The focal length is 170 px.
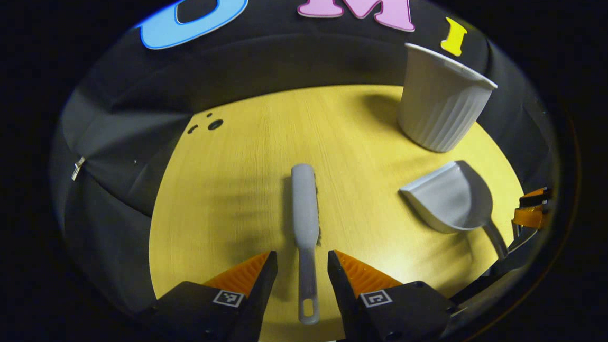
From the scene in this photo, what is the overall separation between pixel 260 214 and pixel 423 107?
1.440 ft

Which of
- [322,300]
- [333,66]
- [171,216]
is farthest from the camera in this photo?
[333,66]

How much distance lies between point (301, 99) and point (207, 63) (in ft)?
1.08

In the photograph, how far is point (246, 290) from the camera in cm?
7.6

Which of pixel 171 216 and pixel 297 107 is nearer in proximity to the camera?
pixel 171 216

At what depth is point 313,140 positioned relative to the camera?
403mm

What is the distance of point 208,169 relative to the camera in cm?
37.2

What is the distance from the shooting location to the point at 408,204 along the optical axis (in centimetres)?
28.6

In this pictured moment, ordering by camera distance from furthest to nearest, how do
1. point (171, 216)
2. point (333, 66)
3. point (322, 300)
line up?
point (333, 66)
point (171, 216)
point (322, 300)

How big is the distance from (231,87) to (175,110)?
0.23 m

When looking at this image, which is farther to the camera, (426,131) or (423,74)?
(426,131)

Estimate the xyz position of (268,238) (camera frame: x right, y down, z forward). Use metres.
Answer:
(-0.061, 0.133, 0.268)

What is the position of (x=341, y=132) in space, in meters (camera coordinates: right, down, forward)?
(0.096, -0.112, 0.418)

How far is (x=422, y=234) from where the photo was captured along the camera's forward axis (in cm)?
24.2

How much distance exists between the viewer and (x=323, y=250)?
9.88 inches

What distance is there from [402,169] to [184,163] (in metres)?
0.57

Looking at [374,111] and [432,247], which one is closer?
[432,247]

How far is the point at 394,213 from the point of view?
278mm

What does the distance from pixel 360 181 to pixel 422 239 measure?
0.611ft

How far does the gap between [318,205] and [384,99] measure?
50.3 cm

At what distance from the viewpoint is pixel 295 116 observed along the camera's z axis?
463 mm

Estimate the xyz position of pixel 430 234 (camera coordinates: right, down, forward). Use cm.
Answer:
(24.7, 13.6, 23.9)

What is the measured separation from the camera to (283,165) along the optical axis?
359 millimetres
